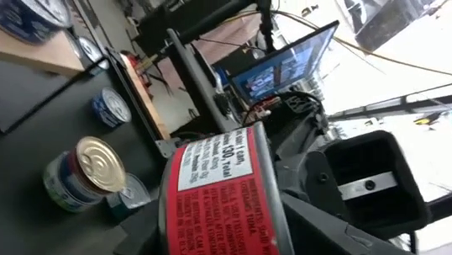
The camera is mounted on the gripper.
Q: In the robot's view, is the blue tin located at <111, 109> narrower than 5 cm? (yes/no)
A: no
Q: For moving the silver can lid located at <100, 162> to the blue tin located at <111, 109>, state the direction in the image: up or down.
A: up
Q: does moving the blue tin located at <111, 109> to the silver can lid located at <100, 162> mean bringing it closer to the camera or farther from the camera?
A: closer
